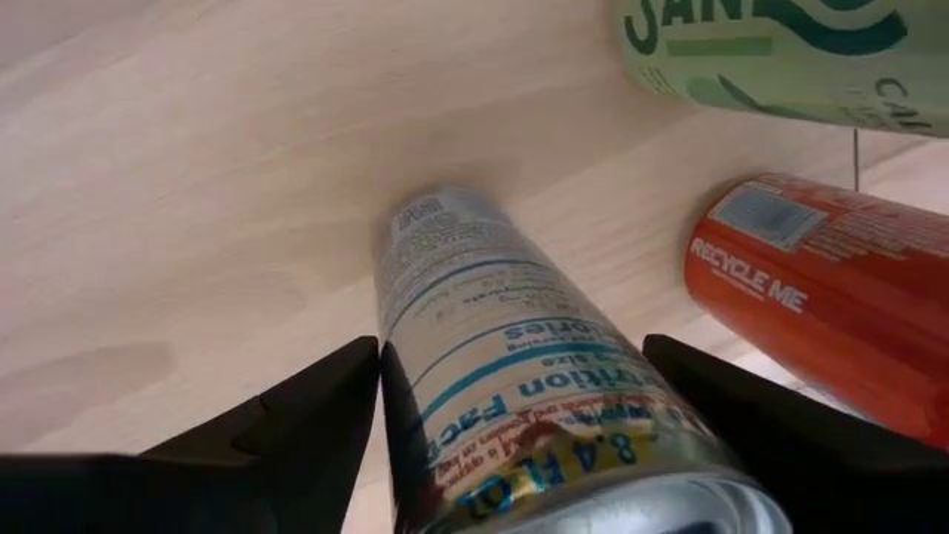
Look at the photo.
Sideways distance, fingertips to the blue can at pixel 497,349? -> 6 mm to the left
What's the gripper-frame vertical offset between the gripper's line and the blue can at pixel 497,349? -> 17 mm up
